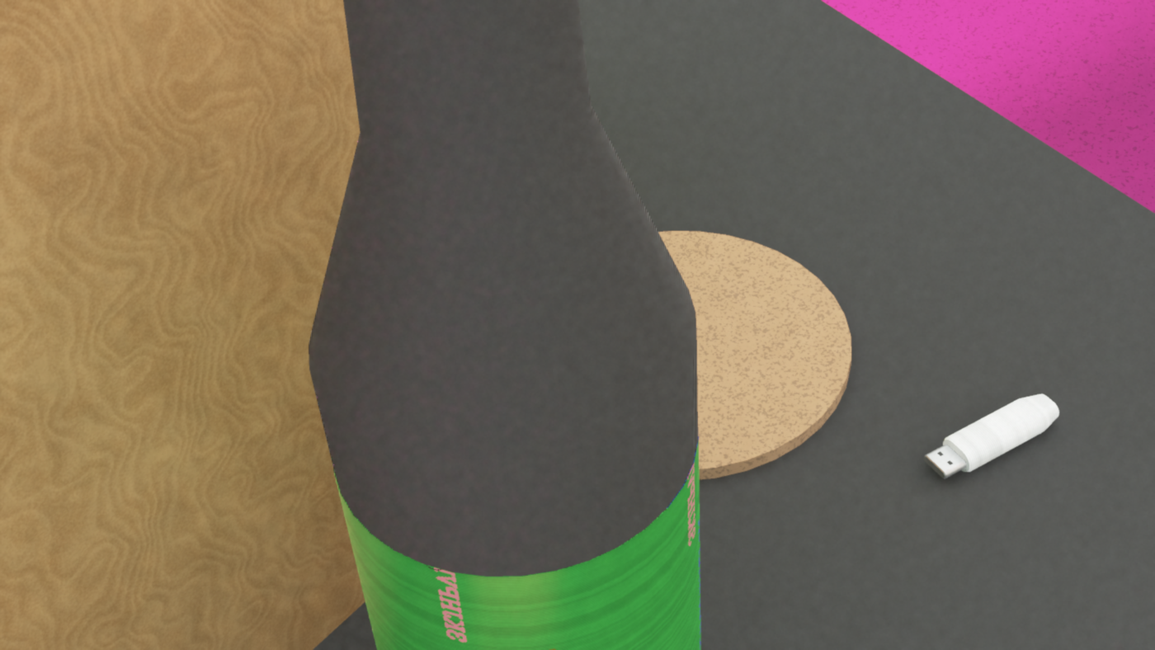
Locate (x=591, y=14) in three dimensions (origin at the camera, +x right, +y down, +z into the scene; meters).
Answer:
(0.005, -0.111, 0.568)

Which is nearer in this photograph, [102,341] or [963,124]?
[102,341]

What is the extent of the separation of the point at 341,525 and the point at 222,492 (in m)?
0.044

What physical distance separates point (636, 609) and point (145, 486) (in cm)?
10.5

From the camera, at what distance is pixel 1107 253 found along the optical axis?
0.458 meters

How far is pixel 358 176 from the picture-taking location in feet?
0.717

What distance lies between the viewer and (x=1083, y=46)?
169.0 cm

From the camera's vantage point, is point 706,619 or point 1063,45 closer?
point 706,619

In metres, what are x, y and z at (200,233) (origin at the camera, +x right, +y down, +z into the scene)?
(-0.068, -0.017, 0.288)

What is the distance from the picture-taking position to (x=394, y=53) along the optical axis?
19.7 cm

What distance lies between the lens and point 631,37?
555 mm

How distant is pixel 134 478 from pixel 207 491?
0.070 ft

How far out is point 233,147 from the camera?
11.26 inches

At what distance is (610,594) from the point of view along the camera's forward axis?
0.249m

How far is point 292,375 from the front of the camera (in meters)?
0.326

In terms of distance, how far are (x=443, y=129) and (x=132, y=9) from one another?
3.20 inches

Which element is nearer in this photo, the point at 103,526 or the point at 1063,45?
the point at 103,526

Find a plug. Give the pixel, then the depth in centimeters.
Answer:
(993, 435), 39.9 centimeters
